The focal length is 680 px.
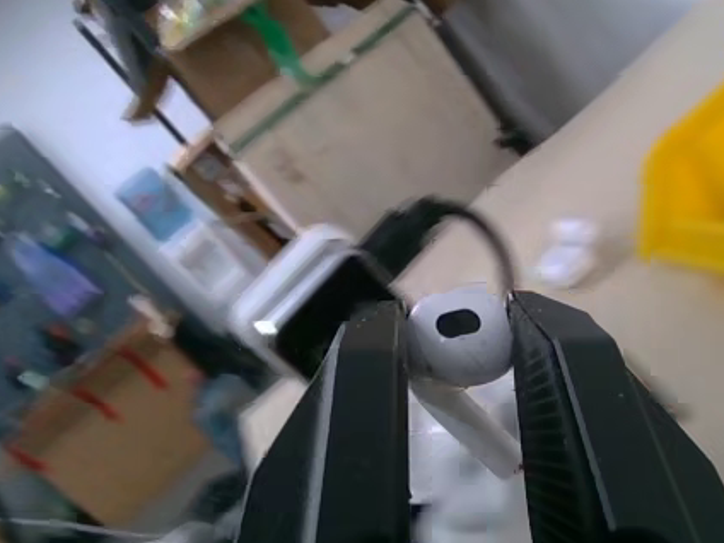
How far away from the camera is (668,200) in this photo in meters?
0.404

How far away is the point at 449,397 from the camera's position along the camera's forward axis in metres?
0.121

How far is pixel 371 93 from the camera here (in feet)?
3.421

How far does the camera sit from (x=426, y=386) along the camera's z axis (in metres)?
0.115

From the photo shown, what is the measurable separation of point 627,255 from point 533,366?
0.450 m

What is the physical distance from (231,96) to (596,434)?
39.93 inches

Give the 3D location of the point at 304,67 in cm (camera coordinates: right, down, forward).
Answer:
(-8.3, -30.6, 101.5)

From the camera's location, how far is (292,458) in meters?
0.068

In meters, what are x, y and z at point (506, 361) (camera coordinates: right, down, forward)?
(0.021, 0.013, 0.097)

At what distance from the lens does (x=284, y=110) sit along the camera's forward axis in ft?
3.335

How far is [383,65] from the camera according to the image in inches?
41.00

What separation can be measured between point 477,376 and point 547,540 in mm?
32

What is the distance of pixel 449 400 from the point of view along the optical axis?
12.1cm

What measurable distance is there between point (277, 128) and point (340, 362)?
97.5 cm

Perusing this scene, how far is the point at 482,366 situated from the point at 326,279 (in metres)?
0.129

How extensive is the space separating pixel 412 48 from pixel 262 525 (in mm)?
1057

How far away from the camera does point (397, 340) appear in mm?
85

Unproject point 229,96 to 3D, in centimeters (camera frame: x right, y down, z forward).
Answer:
(-19.3, -26.0, 101.5)
